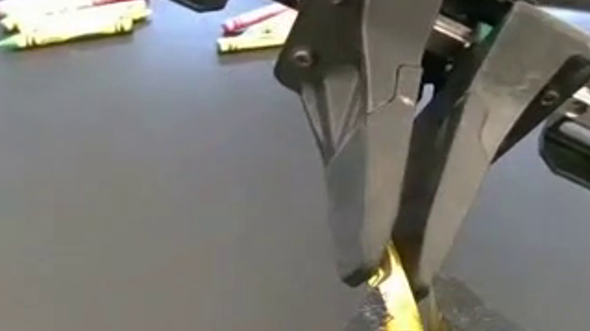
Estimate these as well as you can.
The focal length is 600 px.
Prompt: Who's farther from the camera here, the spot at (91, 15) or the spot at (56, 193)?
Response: spot at (91, 15)

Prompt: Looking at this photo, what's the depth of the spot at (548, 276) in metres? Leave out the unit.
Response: 0.269

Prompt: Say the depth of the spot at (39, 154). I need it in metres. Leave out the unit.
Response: 0.335

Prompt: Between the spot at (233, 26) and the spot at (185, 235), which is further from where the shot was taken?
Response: spot at (233, 26)

